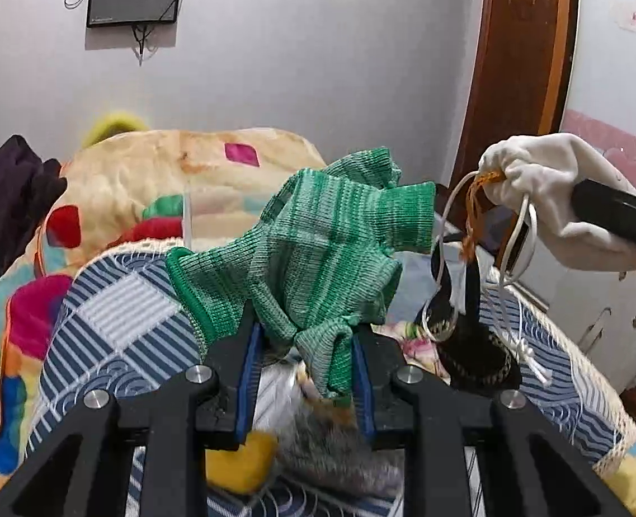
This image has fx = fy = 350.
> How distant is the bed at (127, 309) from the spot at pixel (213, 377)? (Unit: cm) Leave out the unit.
23.8
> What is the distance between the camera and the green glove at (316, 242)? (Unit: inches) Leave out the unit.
4.0
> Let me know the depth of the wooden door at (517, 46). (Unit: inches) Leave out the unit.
60.9
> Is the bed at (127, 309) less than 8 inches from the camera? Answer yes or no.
No
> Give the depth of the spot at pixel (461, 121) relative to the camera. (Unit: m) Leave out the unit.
2.118
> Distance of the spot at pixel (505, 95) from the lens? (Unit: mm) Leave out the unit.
1744
